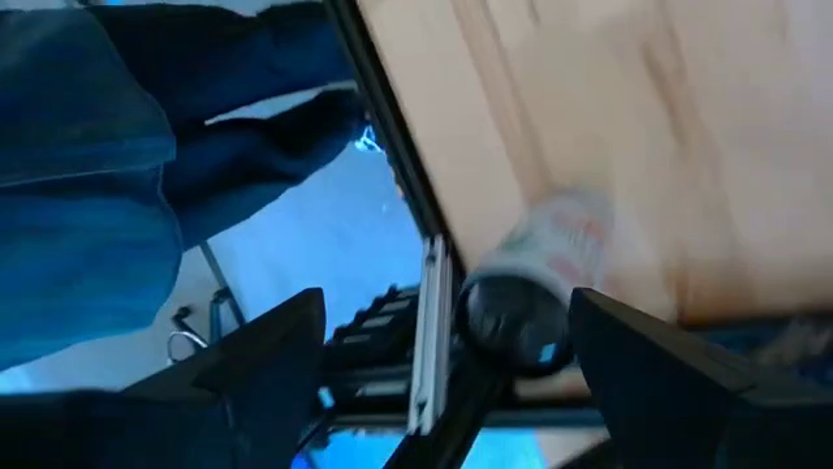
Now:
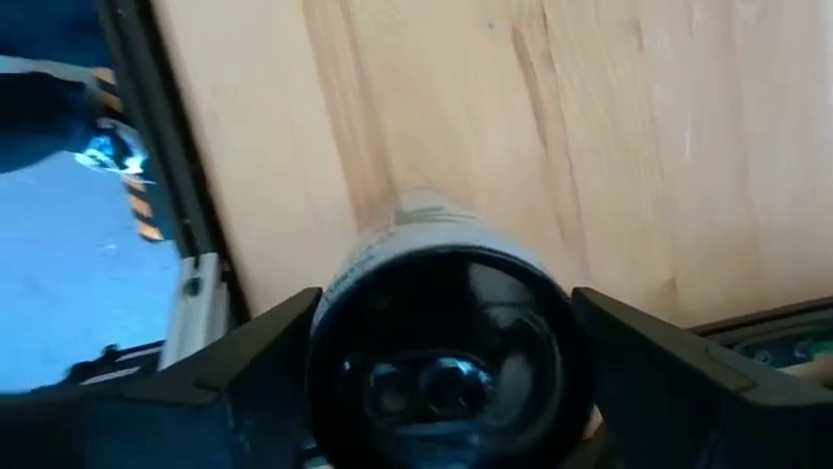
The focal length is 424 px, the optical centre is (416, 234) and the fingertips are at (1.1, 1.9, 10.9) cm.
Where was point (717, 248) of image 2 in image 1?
out of view
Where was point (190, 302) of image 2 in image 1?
[431, 268]
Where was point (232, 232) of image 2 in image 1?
[448, 217]
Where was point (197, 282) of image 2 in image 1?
[433, 254]
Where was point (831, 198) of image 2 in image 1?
out of view
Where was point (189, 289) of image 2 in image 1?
[429, 259]
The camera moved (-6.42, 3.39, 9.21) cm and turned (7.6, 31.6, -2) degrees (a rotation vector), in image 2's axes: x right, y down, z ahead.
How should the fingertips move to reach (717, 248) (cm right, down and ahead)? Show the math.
In image 1: out of view, so can't triangulate
Depth ≈ 23.4 cm
Right of the camera ≈ 16.9 cm
Down from the camera ≈ 0.7 cm
From the fingertips = (right, down, depth) − fingertips = (16.9, 0.7, 23.4) − (1.1, 1.9, 10.9) = (15.8, -1.2, 12.5) cm
Between the fingers? no
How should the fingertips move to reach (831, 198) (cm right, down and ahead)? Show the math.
In image 1: out of view, so can't triangulate
Depth ≈ 23.1 cm
Right of the camera ≈ 22.9 cm
Down from the camera ≈ -2.0 cm
From the fingertips = (right, down, depth) − fingertips = (22.9, -2.0, 23.1) − (1.1, 1.9, 10.9) = (21.8, -3.9, 12.2) cm
Between the fingers? no
